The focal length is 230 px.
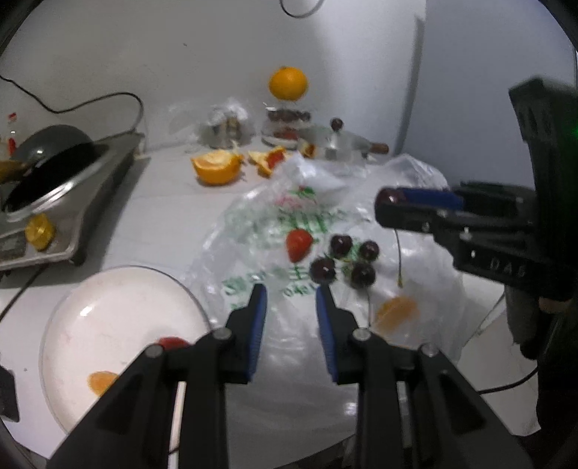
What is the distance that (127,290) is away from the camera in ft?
0.59

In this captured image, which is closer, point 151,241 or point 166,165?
point 151,241

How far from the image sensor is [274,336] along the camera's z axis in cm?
18.5

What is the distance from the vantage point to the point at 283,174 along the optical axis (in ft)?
0.82

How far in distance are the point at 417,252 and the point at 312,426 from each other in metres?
0.24

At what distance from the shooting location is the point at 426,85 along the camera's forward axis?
461 mm

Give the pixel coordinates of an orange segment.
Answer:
(101, 381)

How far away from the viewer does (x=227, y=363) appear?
2.64 inches

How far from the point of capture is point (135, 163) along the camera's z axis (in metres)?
0.46

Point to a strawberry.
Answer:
[299,245]

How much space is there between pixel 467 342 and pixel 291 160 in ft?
0.97

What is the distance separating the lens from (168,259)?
243mm

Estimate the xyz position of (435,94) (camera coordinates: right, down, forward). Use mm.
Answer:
(410, -393, 451)

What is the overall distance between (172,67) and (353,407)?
73.3 cm

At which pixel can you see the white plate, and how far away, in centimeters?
(116, 318), 16.3 centimeters

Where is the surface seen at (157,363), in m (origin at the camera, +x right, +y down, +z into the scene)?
(-0.044, 0.043, 0.058)

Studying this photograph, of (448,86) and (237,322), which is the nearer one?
(237,322)

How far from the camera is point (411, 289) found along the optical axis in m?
0.24

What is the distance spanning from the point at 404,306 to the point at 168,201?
1.213ft
